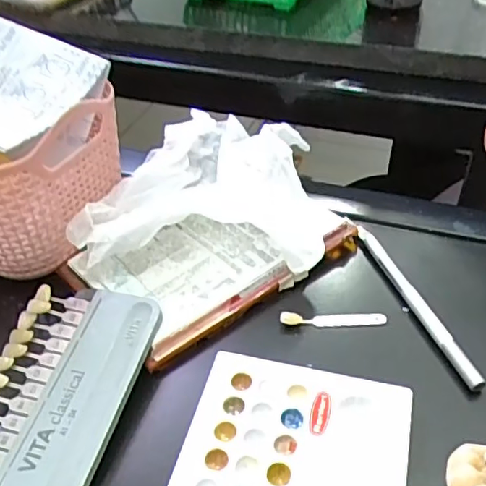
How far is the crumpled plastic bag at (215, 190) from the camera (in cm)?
32.8
